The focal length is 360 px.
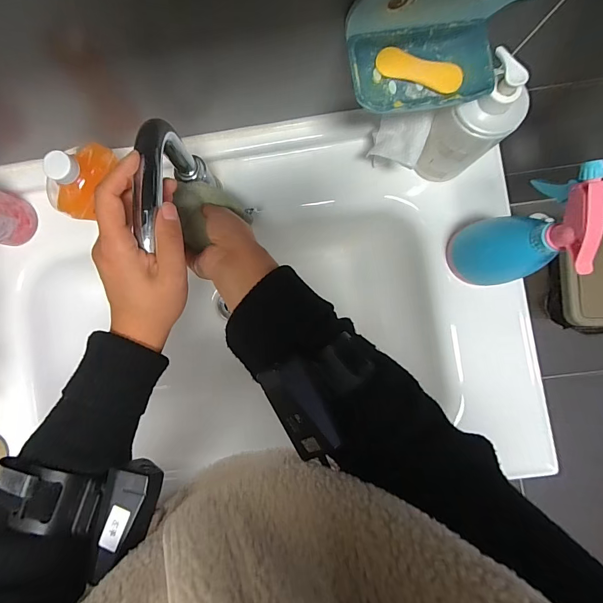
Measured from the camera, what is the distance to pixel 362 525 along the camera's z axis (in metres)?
0.207

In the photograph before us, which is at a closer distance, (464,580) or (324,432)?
(464,580)

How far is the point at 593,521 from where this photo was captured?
62.12 inches

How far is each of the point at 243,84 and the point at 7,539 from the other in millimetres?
530

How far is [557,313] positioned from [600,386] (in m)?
0.601

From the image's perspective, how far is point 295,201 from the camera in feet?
1.687

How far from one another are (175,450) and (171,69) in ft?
1.700

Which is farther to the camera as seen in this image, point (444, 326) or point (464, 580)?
point (444, 326)

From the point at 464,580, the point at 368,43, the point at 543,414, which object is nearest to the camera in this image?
the point at 464,580

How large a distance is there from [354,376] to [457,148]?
1.010 ft

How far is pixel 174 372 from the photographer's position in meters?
0.507

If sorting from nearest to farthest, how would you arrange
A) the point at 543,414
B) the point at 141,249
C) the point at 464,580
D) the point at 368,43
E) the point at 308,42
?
the point at 464,580, the point at 141,249, the point at 368,43, the point at 308,42, the point at 543,414

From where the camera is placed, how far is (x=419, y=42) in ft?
1.143

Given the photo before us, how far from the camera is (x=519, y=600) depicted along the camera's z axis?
16.2 cm

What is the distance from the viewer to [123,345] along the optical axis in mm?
279

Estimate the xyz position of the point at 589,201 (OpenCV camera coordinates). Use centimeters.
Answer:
(23.1, -8.4, 32.4)

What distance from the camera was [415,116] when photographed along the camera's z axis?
44.1 cm

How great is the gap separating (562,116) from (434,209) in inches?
41.65

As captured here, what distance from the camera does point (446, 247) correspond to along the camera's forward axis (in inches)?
20.48

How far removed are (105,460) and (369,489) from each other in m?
0.182

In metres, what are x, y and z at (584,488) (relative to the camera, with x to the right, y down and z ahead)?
(1.061, 0.705, 1.594)

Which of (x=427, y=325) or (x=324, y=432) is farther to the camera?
(x=427, y=325)

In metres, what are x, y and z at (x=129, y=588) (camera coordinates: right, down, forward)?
(-0.095, 0.155, 0.196)
